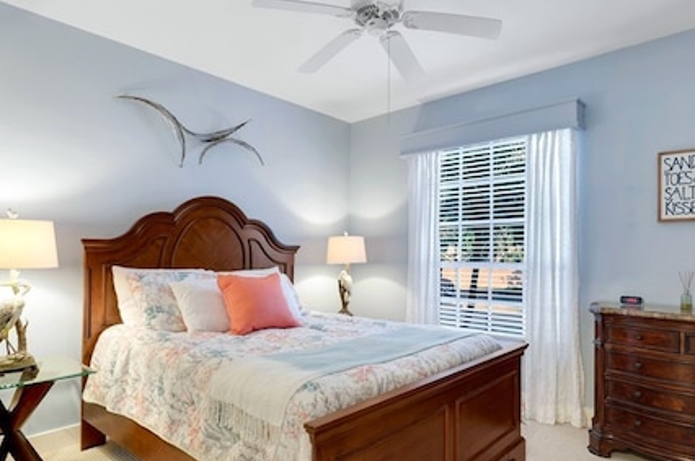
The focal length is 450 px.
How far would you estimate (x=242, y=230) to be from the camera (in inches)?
162

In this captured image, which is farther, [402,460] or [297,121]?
[297,121]

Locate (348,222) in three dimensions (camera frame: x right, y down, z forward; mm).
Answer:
(36, -81, 5218)

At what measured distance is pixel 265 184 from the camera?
444cm

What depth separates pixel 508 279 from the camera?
380 cm

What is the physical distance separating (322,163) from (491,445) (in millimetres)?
3362

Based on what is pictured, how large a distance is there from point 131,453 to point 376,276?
2.76 meters

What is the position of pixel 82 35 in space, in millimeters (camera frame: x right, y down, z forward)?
(-1783, -1323, 3351)

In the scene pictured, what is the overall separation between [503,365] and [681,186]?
177 centimetres

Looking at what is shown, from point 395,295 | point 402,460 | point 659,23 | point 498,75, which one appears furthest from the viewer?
point 395,295

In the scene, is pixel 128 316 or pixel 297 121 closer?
pixel 128 316

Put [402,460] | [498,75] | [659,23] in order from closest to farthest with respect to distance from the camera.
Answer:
[402,460], [659,23], [498,75]

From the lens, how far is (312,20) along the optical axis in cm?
305

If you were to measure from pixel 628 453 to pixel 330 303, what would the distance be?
306 centimetres

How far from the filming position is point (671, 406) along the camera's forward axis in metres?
2.43

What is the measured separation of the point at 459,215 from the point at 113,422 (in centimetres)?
311

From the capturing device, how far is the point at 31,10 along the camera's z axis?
10.3 ft

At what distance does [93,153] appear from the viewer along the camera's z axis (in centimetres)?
337

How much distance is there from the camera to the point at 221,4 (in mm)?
2936

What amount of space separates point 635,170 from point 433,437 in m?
2.44

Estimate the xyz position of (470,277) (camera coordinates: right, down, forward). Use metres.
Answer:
(1.16, 0.44, 4.07)

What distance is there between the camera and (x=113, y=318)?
10.7ft
